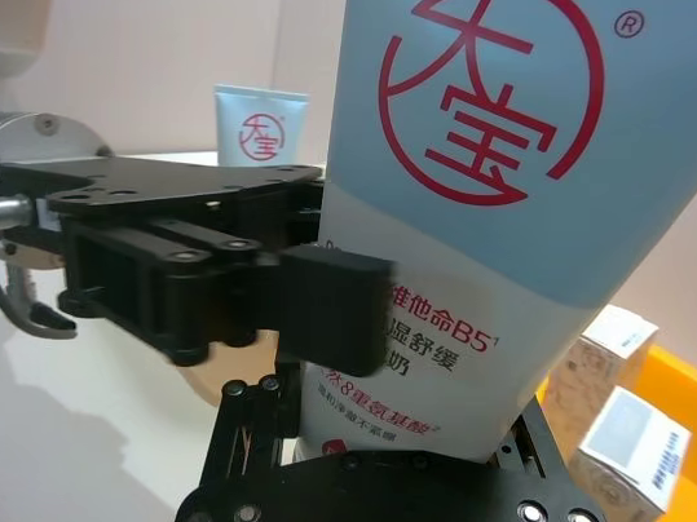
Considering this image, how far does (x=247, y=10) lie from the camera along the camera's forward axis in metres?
0.741

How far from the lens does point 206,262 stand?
0.094 meters

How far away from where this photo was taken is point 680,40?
0.064 metres

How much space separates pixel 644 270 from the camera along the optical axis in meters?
0.440

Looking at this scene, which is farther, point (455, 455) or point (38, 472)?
point (38, 472)

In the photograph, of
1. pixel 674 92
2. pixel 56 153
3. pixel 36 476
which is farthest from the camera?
pixel 36 476

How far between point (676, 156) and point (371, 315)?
0.051 meters

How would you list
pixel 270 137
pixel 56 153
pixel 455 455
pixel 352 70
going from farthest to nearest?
pixel 270 137, pixel 56 153, pixel 455 455, pixel 352 70

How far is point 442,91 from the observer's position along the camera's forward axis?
79 millimetres

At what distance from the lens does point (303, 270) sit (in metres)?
0.090

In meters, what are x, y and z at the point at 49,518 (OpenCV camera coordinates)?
(-0.149, 0.129, 0.254)

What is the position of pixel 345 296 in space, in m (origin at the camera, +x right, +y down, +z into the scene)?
(0.000, 0.006, 0.087)

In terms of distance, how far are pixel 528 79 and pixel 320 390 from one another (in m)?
0.089

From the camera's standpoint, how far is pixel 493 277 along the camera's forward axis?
91 mm

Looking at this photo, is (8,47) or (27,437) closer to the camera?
(8,47)

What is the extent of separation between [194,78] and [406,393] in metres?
0.740

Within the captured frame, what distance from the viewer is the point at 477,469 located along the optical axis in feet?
0.390

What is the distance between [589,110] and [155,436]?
0.307 meters

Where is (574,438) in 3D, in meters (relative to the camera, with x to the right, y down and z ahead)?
(0.135, 0.106, 0.307)

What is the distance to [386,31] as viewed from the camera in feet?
0.266

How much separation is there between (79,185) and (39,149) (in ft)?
0.186

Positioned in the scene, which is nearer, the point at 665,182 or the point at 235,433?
the point at 665,182
